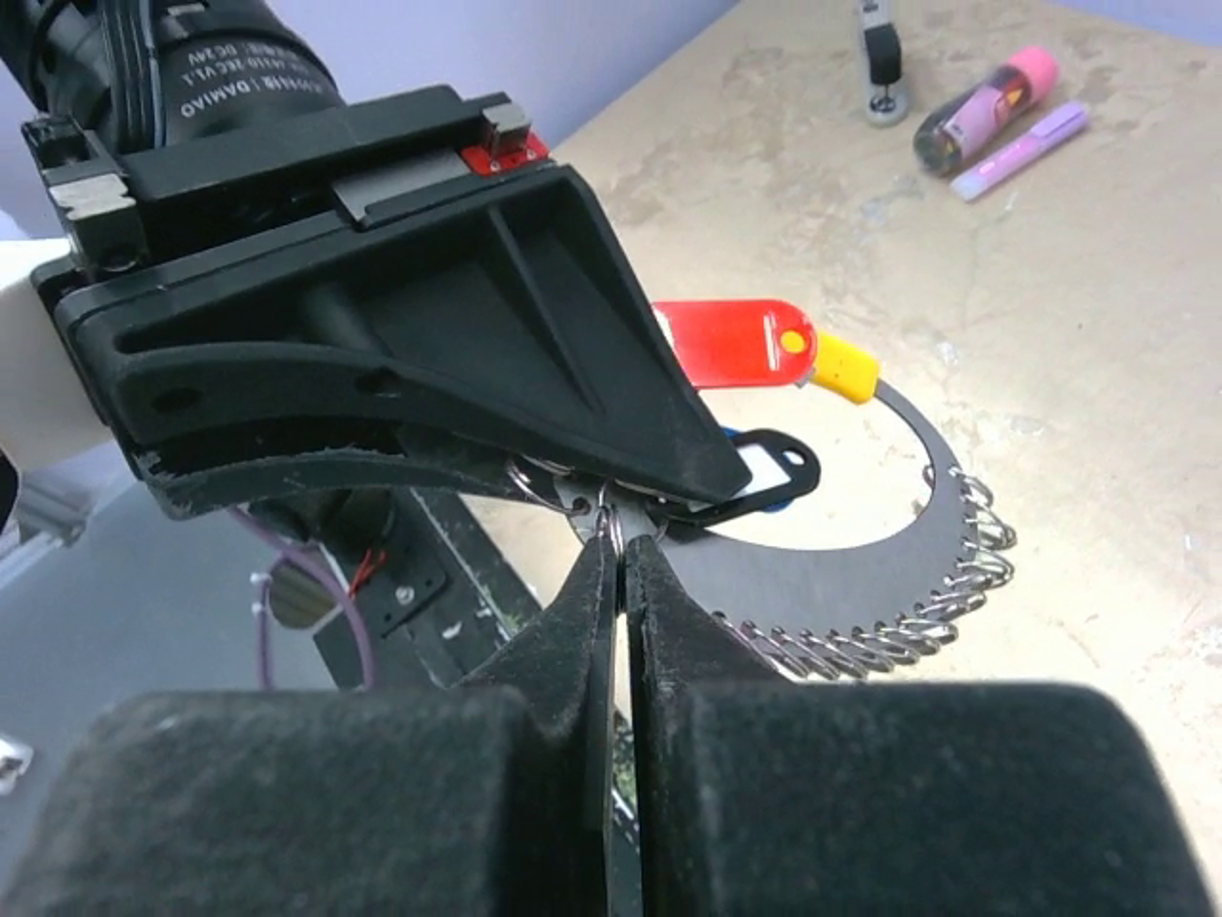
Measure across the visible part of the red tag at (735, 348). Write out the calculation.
Real span ~ 2.1 cm
Edge pixels: (735, 300), (735, 386)
Apparent span = 386 - 300 = 86 px
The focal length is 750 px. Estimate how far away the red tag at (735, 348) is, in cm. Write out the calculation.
Distance = focal length * real span / apparent span = 750 * 2.1 / 86 = 18.3 cm
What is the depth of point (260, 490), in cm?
15.9
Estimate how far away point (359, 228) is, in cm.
13.8
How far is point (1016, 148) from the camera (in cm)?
60.2
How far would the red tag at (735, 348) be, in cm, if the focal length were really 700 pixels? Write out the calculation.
Distance = focal length * real span / apparent span = 700 * 2.1 / 86 = 17.1 cm
